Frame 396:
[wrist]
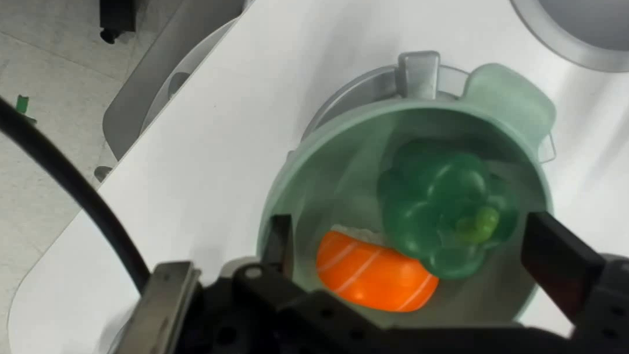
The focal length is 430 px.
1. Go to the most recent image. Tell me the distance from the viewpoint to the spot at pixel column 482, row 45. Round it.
21cm
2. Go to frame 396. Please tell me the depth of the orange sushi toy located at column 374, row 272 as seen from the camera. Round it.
16cm
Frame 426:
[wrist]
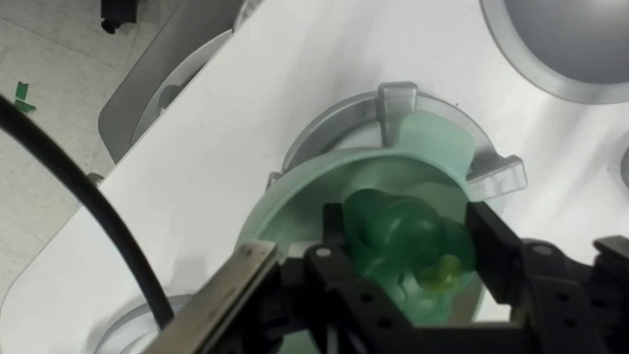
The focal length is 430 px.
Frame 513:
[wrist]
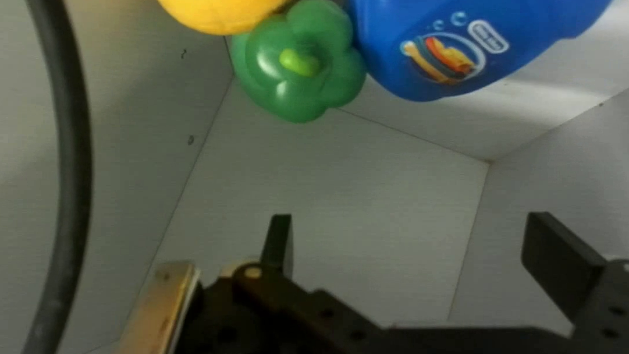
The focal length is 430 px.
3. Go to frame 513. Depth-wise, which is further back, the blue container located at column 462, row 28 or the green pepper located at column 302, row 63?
The green pepper
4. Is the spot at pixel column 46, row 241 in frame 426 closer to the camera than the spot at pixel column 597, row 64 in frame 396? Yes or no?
No
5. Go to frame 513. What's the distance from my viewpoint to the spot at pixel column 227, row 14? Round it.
18cm
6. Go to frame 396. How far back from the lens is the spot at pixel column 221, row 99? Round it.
21cm
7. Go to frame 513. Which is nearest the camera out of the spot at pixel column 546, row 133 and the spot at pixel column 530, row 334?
The spot at pixel column 530, row 334
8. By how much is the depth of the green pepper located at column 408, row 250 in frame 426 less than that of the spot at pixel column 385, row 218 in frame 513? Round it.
19cm
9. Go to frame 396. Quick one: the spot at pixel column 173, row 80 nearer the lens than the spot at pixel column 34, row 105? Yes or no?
Yes
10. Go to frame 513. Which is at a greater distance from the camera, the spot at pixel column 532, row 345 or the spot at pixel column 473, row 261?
The spot at pixel column 473, row 261
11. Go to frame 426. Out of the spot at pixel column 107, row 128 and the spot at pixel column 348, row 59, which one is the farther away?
The spot at pixel column 107, row 128
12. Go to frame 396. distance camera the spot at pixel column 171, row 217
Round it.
23cm
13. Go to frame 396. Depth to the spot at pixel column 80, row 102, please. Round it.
109cm
